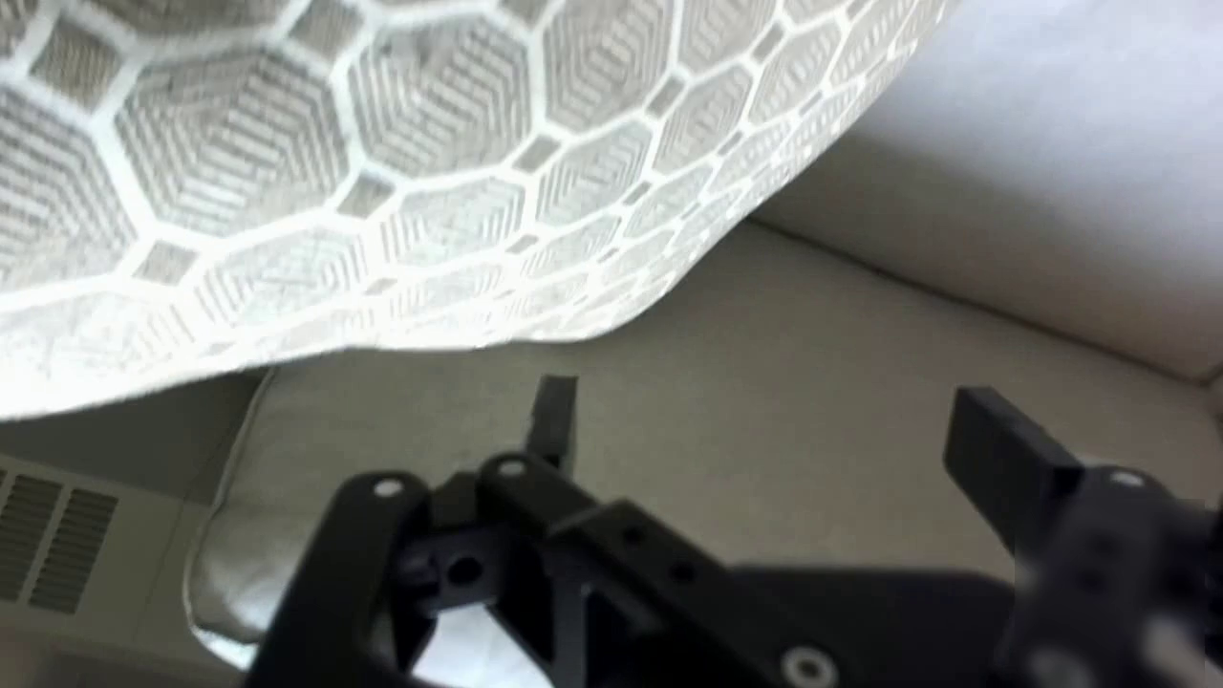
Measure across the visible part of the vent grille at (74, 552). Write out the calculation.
Physical span: about 4.4 cm
Endpoints: (51, 543), (94, 560)
Span in the image = sqrt((94 - 51)^2 + (560 - 543)^2) = 46 px
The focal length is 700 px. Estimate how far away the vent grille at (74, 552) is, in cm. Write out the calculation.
Depth = focal length * physical span / span in the image = 700 * 4.4 / 46 = 67.0 cm
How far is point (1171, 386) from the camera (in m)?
0.726
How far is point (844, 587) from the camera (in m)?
0.092
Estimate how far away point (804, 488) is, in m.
0.533
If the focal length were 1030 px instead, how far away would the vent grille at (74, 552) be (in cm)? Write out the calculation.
Depth = focal length * physical span / span in the image = 1030 * 4.4 / 46 = 98.5 cm
